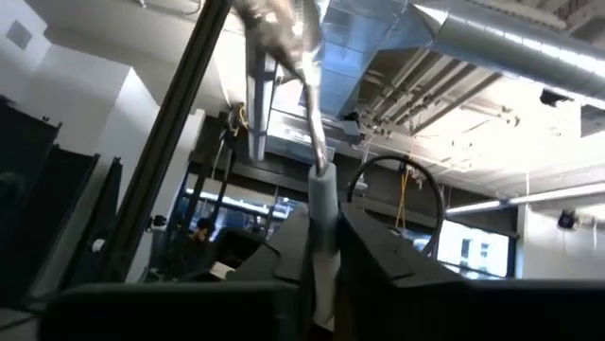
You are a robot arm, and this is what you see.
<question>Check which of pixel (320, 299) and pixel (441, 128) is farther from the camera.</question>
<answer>pixel (441, 128)</answer>
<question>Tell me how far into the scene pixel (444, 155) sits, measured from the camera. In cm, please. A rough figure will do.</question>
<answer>382 centimeters</answer>
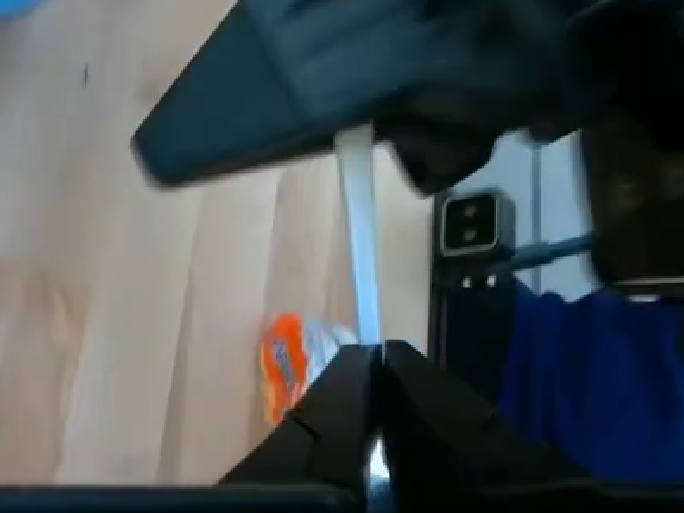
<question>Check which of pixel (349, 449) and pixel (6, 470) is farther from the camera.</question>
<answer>pixel (6, 470)</answer>
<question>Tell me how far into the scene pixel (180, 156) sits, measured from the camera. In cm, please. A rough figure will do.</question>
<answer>11 centimeters</answer>
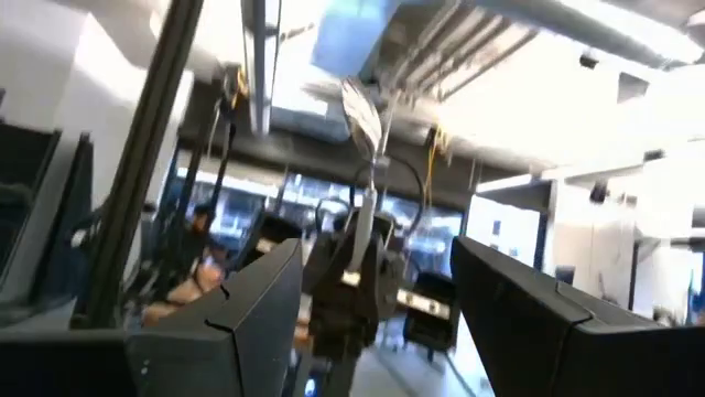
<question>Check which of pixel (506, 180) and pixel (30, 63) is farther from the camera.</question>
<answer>pixel (506, 180)</answer>
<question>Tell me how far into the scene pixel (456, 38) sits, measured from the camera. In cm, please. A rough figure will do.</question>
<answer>277 centimeters</answer>
